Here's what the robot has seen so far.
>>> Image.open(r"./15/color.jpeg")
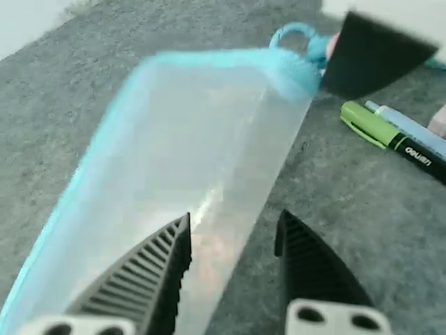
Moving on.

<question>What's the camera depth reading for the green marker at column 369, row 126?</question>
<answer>Maybe 18.0 centimeters.</answer>
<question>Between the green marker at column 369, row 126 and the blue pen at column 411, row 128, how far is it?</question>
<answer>roughly 2.1 centimeters</answer>
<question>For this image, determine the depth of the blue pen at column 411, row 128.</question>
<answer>The camera is 17.2 centimeters from the blue pen at column 411, row 128.</answer>
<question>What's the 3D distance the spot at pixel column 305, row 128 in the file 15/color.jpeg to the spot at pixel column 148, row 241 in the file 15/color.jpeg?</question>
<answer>12.9 centimeters</answer>
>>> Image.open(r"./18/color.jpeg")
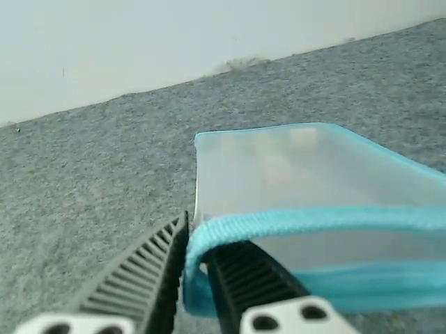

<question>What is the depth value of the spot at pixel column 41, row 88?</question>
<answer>36.1 centimeters from the camera.</answer>
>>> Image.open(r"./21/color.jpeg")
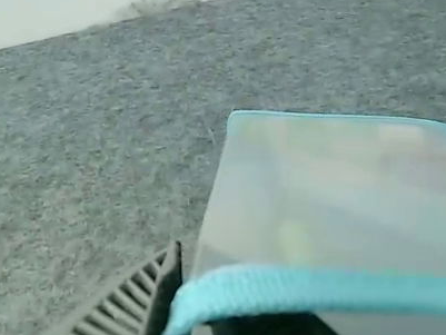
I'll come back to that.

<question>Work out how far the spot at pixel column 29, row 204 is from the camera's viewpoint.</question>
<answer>It's roughly 26.2 centimeters from the lens.</answer>
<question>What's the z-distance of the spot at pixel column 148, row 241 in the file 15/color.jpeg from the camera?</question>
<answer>That's 10.7 centimeters.</answer>
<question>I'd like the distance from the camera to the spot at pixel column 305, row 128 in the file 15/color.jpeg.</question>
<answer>19.8 centimeters or so.</answer>
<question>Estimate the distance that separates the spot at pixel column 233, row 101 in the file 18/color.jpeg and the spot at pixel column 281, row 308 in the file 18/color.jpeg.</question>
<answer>I'd say 26.5 centimeters.</answer>
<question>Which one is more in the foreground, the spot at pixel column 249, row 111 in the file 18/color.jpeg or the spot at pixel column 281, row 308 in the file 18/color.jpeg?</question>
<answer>The spot at pixel column 281, row 308 in the file 18/color.jpeg, by the look of it.</answer>
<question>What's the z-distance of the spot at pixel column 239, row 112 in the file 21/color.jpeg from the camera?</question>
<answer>Depth: 27.9 centimeters.</answer>
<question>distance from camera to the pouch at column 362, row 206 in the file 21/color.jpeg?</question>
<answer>21.8 centimeters.</answer>
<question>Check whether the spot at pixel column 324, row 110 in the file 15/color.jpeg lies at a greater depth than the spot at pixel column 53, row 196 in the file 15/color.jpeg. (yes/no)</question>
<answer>No.</answer>
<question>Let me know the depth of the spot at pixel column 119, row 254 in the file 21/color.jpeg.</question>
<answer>It's roughly 23.2 centimeters from the lens.</answer>
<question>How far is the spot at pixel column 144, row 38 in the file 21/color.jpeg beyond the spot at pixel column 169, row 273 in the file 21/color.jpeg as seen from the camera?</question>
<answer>by 23.6 centimeters</answer>
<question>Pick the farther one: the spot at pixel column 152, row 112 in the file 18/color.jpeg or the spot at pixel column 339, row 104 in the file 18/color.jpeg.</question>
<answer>The farther one is the spot at pixel column 152, row 112 in the file 18/color.jpeg.</answer>
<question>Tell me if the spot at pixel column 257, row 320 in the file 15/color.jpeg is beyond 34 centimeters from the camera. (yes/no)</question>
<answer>No.</answer>
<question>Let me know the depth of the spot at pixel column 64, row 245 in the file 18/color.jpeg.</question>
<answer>The camera is 23.6 centimeters from the spot at pixel column 64, row 245 in the file 18/color.jpeg.</answer>
